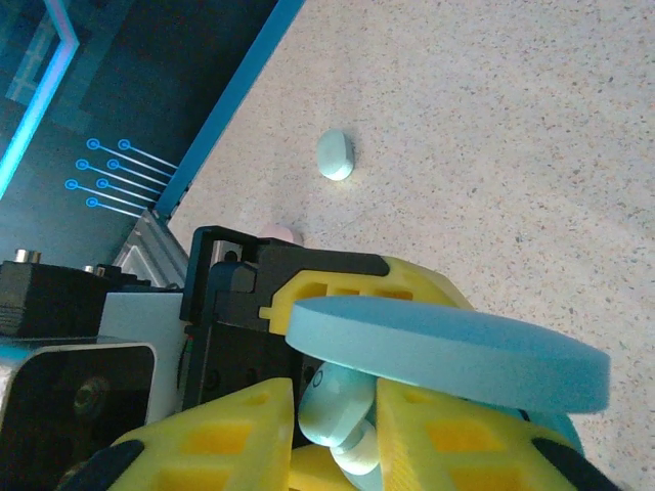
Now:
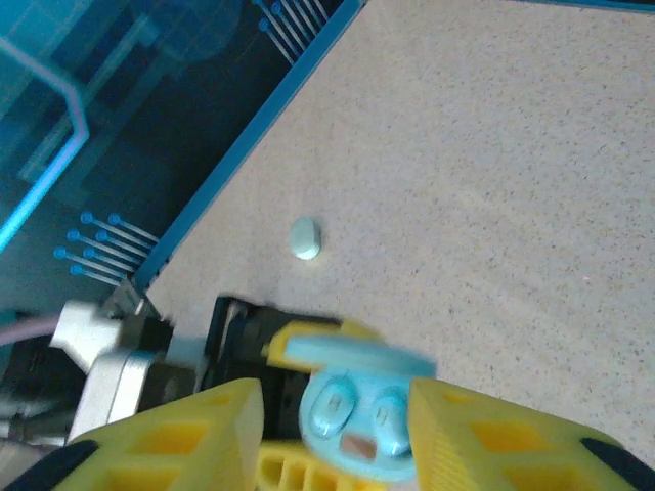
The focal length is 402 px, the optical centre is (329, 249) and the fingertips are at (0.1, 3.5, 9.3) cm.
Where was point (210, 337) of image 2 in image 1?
[187, 290]
